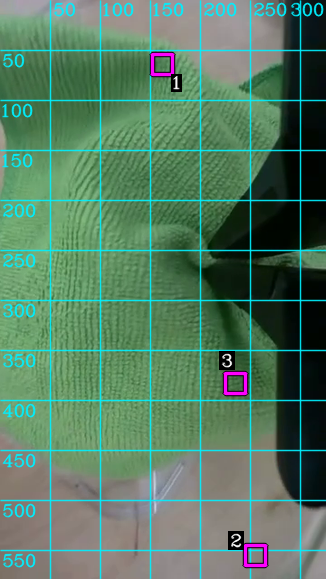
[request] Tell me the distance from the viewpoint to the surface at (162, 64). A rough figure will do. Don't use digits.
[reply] Ten centimetres.
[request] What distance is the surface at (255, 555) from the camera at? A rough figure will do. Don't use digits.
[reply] Fifteen centimetres.
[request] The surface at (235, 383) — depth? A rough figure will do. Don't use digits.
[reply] Nine centimetres.
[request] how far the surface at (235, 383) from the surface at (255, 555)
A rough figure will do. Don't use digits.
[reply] Twelve centimetres.
